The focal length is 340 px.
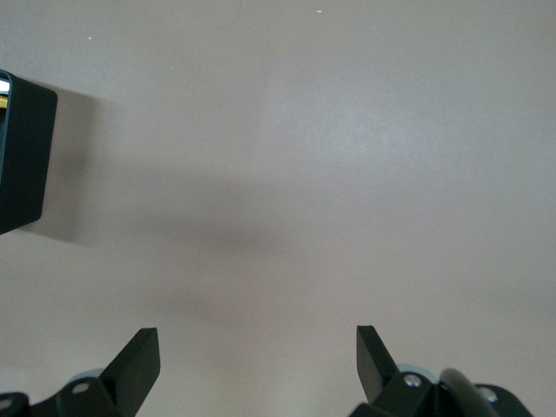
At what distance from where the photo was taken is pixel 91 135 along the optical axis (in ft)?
1.799

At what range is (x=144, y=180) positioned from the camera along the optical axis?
1.824ft

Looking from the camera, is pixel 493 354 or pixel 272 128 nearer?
pixel 272 128

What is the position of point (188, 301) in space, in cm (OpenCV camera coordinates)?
(-16.1, 15.9, 58.6)

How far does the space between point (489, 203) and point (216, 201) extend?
0.440 meters

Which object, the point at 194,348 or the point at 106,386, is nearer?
the point at 106,386

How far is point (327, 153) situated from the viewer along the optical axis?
53.4 cm

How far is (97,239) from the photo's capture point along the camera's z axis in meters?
0.577

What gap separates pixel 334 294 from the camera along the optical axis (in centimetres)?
57.0

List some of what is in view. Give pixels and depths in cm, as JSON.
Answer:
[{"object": "box", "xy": [24, 161], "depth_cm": 50.0}]

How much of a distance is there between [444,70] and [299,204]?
11.82 inches

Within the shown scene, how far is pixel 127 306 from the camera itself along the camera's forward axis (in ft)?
1.948

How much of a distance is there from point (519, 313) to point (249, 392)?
1.595 ft

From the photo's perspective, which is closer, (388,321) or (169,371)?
(388,321)

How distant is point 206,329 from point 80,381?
517mm

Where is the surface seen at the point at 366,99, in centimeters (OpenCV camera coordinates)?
(13.3, -17.1, 51.8)

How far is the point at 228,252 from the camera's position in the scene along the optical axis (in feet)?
1.865

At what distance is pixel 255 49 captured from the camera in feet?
1.686
